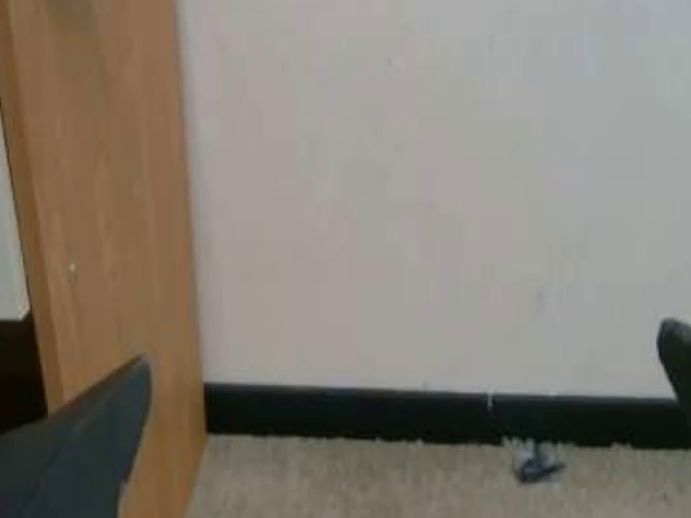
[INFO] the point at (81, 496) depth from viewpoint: 4 inches
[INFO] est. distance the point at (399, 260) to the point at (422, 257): 1 inch
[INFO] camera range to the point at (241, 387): 32 inches
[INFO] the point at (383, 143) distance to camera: 28 inches
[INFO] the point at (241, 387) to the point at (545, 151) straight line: 17 inches
